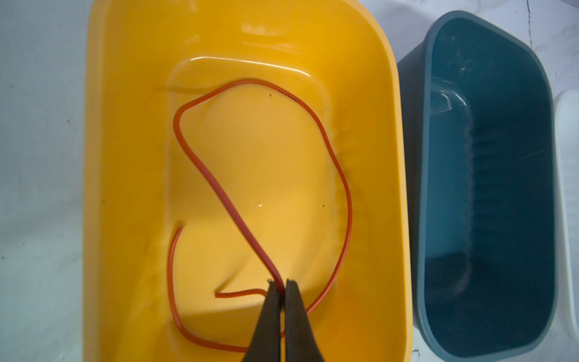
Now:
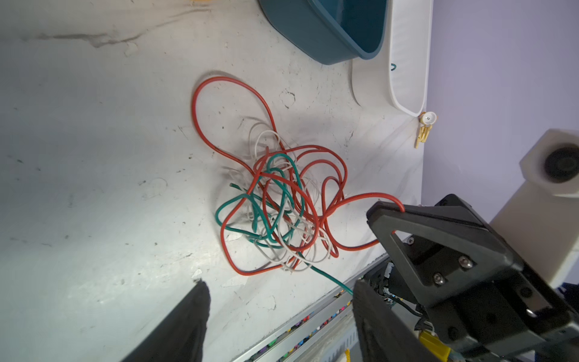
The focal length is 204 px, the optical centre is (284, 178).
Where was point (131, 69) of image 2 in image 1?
out of view
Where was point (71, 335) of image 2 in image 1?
out of view
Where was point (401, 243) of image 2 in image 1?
moved
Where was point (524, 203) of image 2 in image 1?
out of view
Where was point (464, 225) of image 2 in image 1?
moved
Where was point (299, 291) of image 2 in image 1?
out of view
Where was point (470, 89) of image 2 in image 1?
out of view
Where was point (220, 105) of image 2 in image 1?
out of view
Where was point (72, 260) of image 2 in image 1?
out of view
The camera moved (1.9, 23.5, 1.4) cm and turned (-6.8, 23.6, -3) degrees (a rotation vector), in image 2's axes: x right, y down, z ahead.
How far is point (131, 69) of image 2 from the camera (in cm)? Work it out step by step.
Same point in image 1: out of view, so can't triangulate
Depth by eye ≈ 14.4 cm
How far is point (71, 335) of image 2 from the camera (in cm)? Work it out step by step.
Same point in image 1: out of view, so can't triangulate
Depth by eye ≈ 13.3 cm
